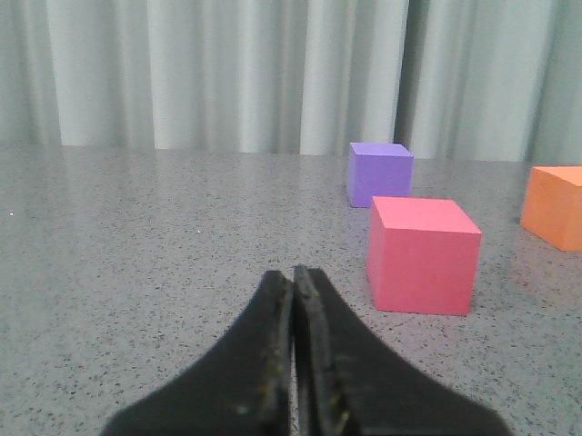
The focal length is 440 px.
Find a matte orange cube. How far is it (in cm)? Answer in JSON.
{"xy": [552, 206], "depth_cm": 41.3}
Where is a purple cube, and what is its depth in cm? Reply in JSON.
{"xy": [378, 167], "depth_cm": 47.2}
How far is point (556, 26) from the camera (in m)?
0.68
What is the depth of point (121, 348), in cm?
25.5
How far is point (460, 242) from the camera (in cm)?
28.1
